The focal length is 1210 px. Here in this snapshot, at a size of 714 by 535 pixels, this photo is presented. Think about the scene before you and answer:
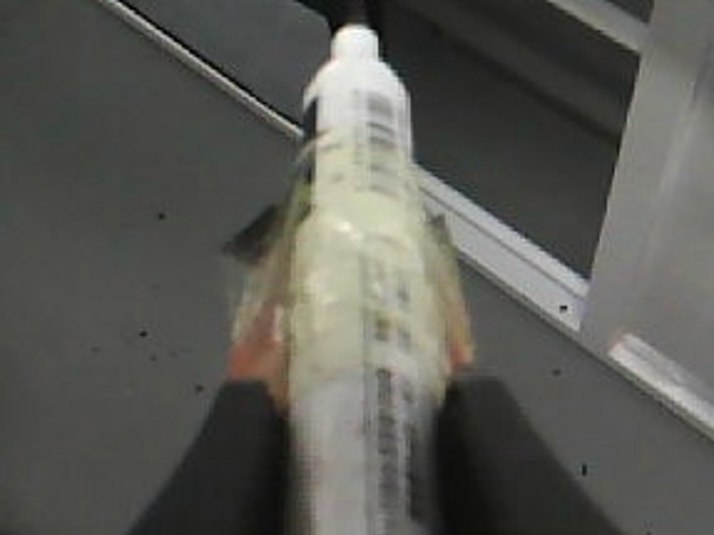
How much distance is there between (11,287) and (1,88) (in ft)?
0.70

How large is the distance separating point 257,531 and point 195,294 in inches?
41.77

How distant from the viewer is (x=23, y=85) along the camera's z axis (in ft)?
4.02

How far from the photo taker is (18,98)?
1221mm

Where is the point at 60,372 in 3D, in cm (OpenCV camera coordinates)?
(-26.9, 9.3, 112.8)

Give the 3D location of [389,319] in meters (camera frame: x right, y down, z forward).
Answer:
(0.003, 0.005, 0.116)

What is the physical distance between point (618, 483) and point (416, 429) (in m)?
0.99

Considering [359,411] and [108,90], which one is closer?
[359,411]

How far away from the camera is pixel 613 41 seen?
410 millimetres

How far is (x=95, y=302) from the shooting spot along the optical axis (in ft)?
3.76

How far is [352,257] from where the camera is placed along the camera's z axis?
0.401ft

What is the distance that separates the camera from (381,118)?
0.465 feet

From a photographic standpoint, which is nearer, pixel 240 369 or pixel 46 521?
pixel 240 369

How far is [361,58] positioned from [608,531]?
0.08 metres

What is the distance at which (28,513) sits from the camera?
108.7 cm

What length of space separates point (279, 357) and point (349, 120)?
0.116 ft

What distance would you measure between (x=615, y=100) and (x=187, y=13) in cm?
30.7

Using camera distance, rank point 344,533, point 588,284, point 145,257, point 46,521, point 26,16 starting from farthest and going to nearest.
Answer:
1. point 26,16
2. point 145,257
3. point 46,521
4. point 588,284
5. point 344,533

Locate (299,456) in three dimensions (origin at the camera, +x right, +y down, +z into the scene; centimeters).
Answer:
(-0.5, 1.5, 10.3)

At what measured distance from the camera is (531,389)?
1.09m

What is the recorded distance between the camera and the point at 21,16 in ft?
4.10

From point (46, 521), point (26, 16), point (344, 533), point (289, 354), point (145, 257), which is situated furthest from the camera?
point (26, 16)
